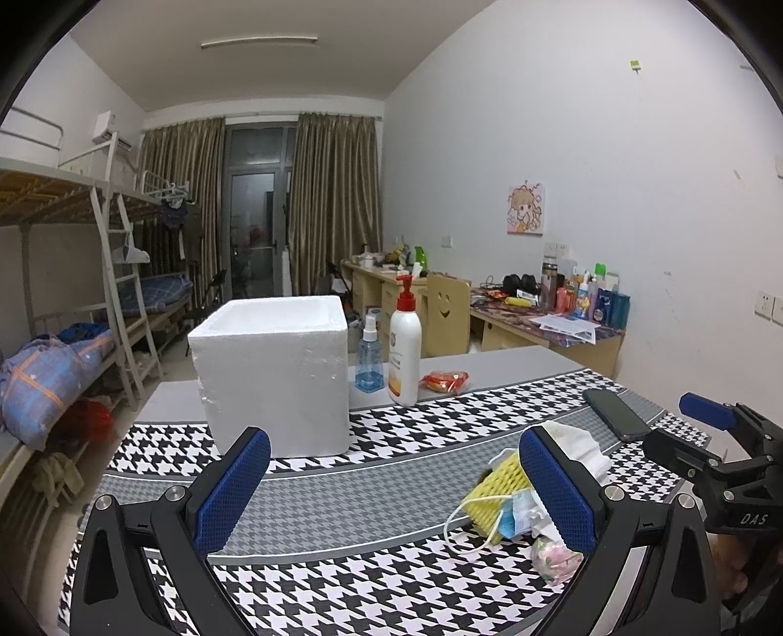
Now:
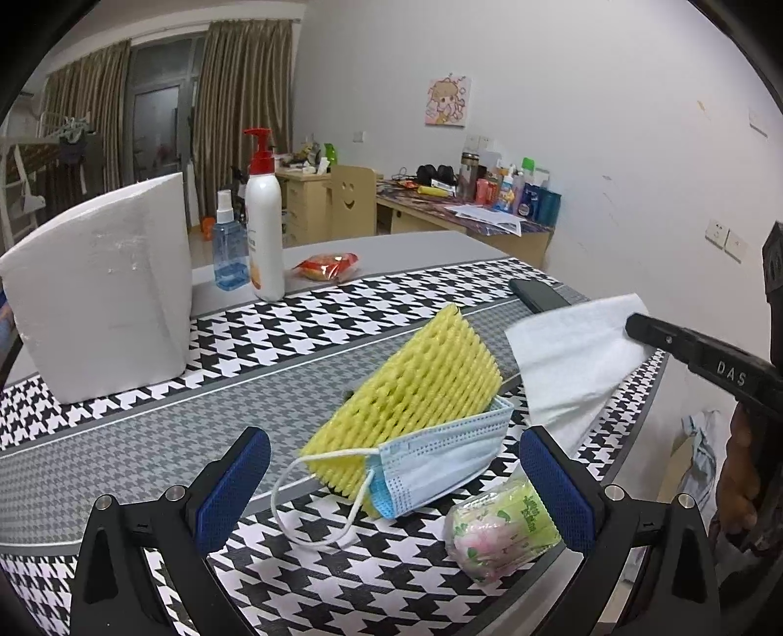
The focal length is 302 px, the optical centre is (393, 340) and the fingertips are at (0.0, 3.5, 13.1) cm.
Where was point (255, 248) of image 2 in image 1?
[400, 367]
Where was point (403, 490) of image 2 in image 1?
[521, 519]
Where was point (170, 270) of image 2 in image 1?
[346, 379]
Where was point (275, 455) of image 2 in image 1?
[426, 509]
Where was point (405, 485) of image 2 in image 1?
[522, 516]
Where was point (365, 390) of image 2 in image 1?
[497, 466]
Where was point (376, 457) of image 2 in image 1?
[509, 500]
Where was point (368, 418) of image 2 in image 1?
[502, 482]
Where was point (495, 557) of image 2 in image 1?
[561, 566]
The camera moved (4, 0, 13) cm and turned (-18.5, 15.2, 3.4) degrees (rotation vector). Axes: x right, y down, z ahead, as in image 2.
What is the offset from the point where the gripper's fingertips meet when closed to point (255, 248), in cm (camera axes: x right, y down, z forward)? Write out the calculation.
Match in image 1: (400, 367)
Lens distortion: too large to triangulate
Depth ≈ 29.0 cm
Right of the camera ≈ -14.9 cm
Down from the camera ≈ -9.9 cm
Offset = (right, down, depth) - fingertips = (-14.9, -9.9, 29.0) - (0.0, 3.5, 13.1) = (-14.9, -13.4, 15.9) cm
Between the fingers? no
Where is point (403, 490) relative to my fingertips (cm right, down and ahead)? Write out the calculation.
Match in image 1: (521, 519)
Lens distortion: too large to triangulate
Depth ≈ 13.4 cm
Right of the camera ≈ 0.5 cm
Down from the camera ≈ 7.3 cm
Offset = (right, down, depth) - fingertips = (0.5, 7.3, 13.4) - (0.0, 3.5, 13.1) = (0.5, 3.8, 0.3) cm
Between the fingers? no
